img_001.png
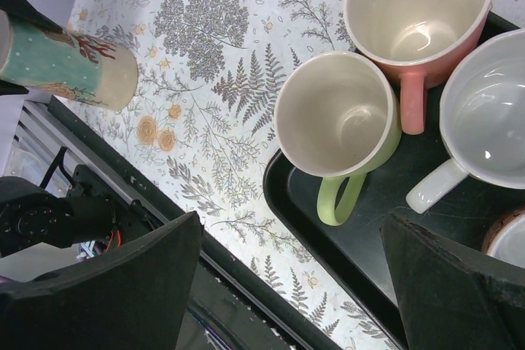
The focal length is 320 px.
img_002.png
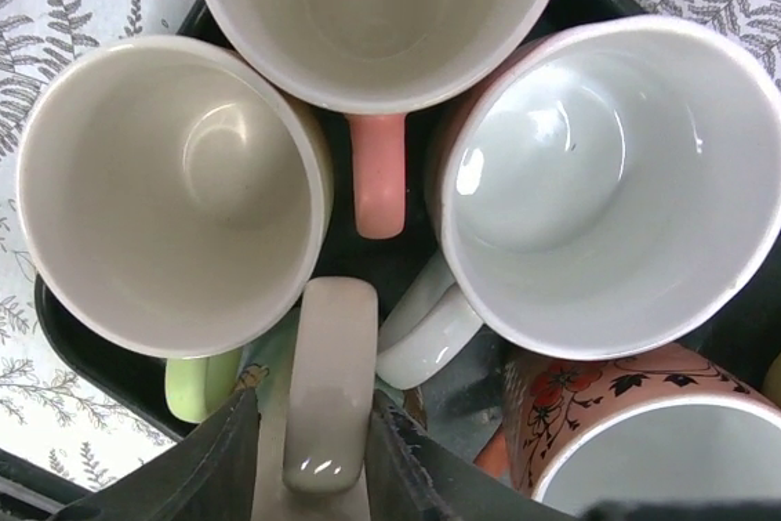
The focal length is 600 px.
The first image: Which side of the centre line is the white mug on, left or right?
right

